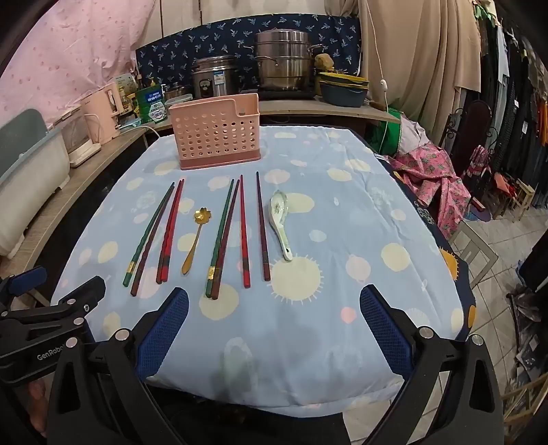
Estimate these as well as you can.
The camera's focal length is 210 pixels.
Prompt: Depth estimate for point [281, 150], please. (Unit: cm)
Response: Looks like 48.5 cm.

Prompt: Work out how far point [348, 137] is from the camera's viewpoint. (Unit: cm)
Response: The camera is 56.8 cm from point [348, 137].

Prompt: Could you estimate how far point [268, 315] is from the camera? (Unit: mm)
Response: I'd say 215 mm.

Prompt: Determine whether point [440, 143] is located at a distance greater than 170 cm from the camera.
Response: No

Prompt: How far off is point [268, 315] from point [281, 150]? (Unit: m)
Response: Just about 0.391 m.

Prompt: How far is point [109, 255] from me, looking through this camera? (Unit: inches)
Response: Around 10.5 in.

